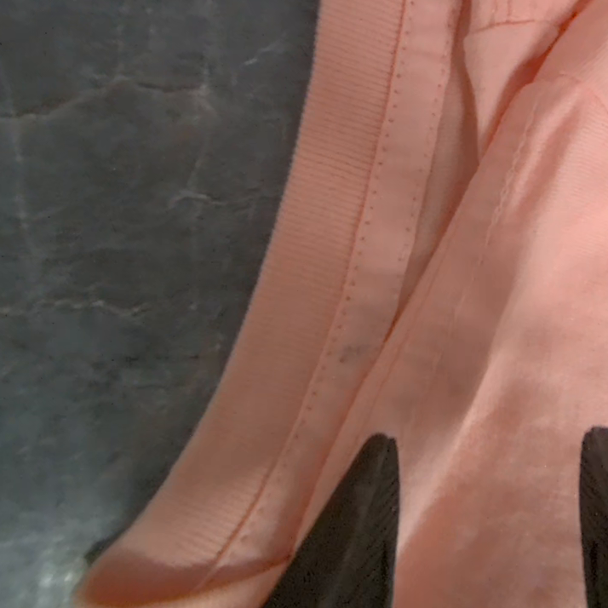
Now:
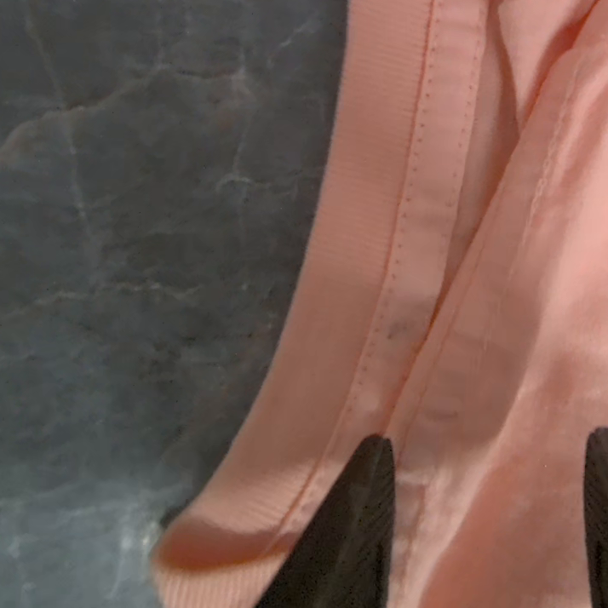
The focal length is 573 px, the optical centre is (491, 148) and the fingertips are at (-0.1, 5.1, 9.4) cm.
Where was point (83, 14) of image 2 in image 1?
[42, 21]
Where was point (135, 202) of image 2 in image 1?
[83, 215]
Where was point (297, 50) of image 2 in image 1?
[262, 69]
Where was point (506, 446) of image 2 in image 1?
[453, 475]
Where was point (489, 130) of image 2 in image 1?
[449, 157]
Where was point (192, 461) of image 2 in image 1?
[124, 490]
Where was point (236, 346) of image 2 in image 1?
[180, 368]
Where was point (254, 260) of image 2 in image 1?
[205, 280]
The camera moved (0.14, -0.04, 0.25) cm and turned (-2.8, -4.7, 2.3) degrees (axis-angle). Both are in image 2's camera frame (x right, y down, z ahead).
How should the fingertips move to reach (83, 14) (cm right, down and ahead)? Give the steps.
Same point in image 1: (42, 21)
Lens distortion: small
With the camera's turn undone = (42, 21) rotated by (2.8, 4.7, -2.3) degrees = (104, 16)
Disparity in x = 104 - 83 = 21 px
Pixels from centre = 104 - 491 = -387 px
Depth = (focal length * move right - pixels from centre * move ahead) / disparity = (573 * 0.14 - (-387) * 0.25) / 21 = (80.22 - (-96.75)) / 21 = 176.97 / 21 = 8.4 cm
Right of the camera ≈ -6.0 cm
Down from the camera ≈ -1.8 cm
From the fingertips = (right, down, depth) - fingertips = (-6.0, -1.8, 8.4) - (-0.1, 5.1, 9.4) = (-5.9, -6.9, -1.0) cm
Between the fingers? no
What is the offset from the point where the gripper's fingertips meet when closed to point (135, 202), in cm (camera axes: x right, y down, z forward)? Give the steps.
Same point in image 1: (83, 215)
Lens distortion: small
With the camera's turn undone = (83, 215) rotated by (2.8, 4.7, -2.3) degrees = (154, 198)
Disparity in x = 154 - 135 = 19 px
Pixels from centre = 154 - 491 = -337 px
Depth = (focal length * move right - pixels from centre * move ahead) / disparity = (573 * 0.14 - (-337) * 0.25) / 19 = (80.22 - (-84.25)) / 19 = 164.47 / 19 = 8.7 cm
Right of the camera = (x - centre x) * depth / focal length = (135 - 491) * 8.7 / 573 = -5.4 cm
Down from the camera = (y - centre y) * depth / focal length = (202 - 148) * 8.7 / 573 = 0.8 cm
From the fingertips = (right, down, depth) - fingertips = (-5.4, 0.8, 8.7) - (-0.1, 5.1, 9.4) = (-5.3, -4.3, -0.7) cm
Between the fingers? no
